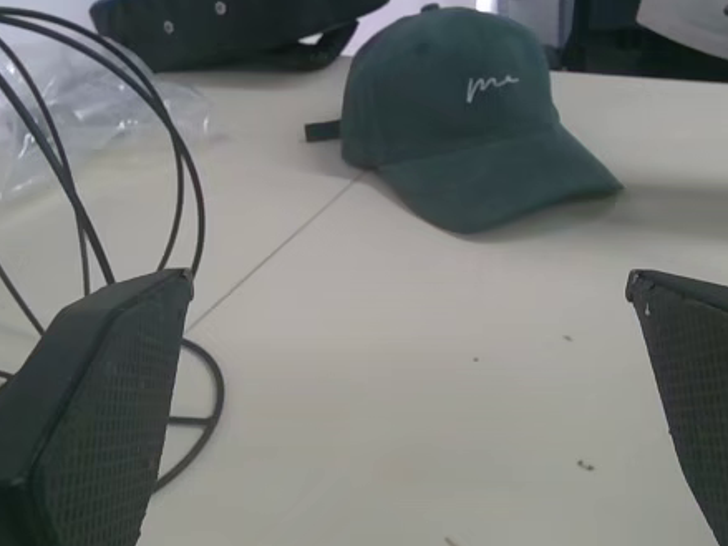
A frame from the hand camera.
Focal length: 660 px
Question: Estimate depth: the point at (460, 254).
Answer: About 16.0 inches

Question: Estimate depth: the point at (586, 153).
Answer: About 18.7 inches

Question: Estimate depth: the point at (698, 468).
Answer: About 3.4 inches

